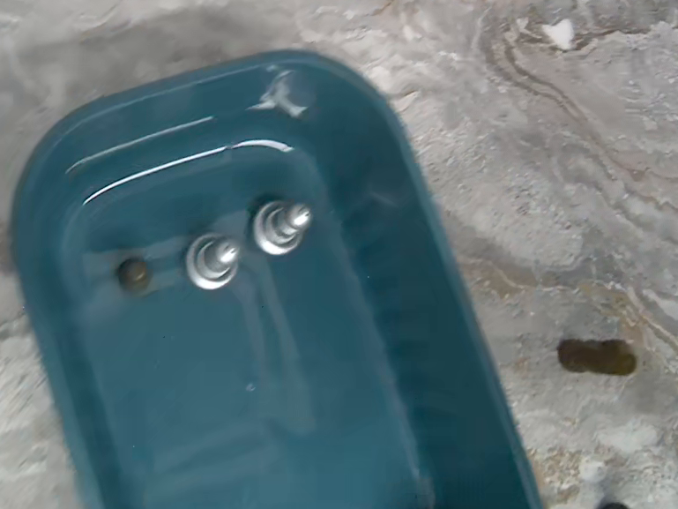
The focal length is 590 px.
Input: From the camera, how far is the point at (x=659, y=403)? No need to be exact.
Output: It's roughly 371 millimetres from the lens.
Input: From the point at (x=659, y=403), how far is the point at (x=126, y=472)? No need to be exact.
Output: I'd say 292 millimetres.
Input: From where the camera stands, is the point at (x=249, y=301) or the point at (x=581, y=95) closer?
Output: The point at (x=249, y=301), it seems.
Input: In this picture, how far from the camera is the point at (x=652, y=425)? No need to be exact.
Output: Close to 368 millimetres.
